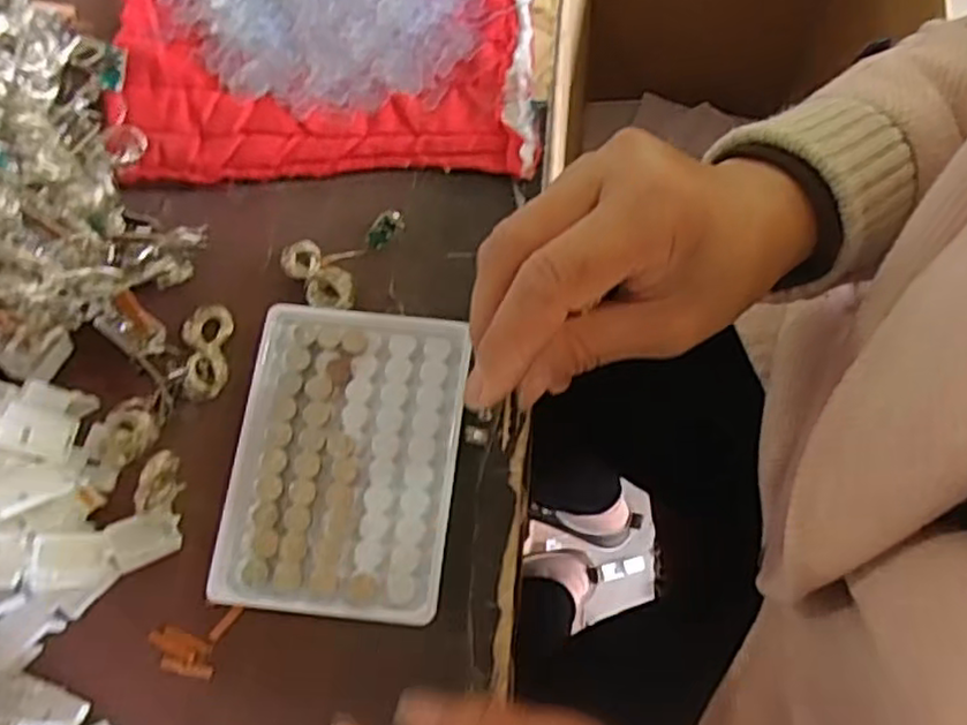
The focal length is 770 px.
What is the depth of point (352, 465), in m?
0.33
